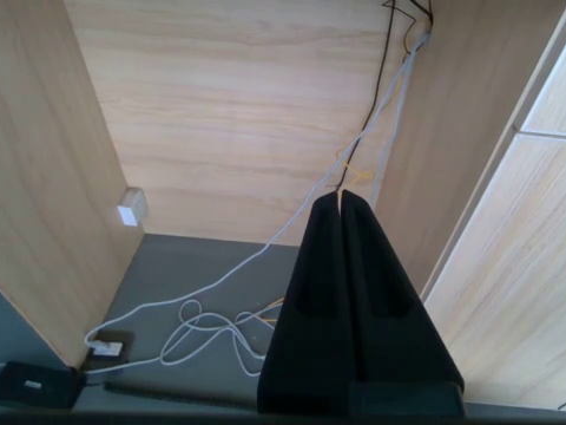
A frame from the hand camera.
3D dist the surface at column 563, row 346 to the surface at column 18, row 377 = 1.195 m
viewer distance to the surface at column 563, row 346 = 0.680 m
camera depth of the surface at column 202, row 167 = 1.105 m
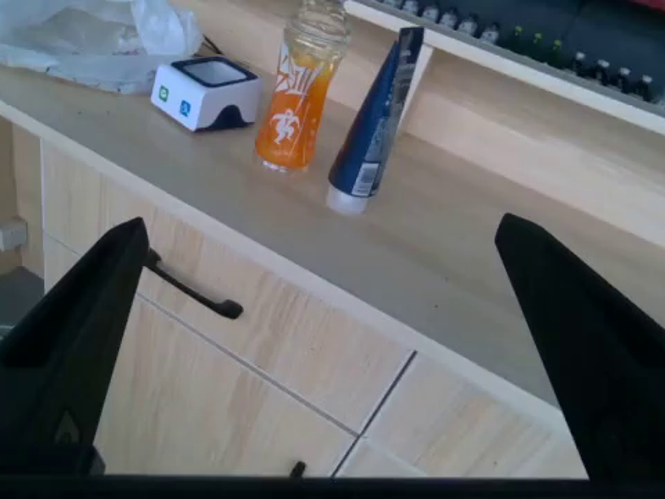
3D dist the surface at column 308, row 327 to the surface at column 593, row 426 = 0.347 m
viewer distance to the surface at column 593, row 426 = 0.091 m
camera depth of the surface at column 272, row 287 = 0.421 m
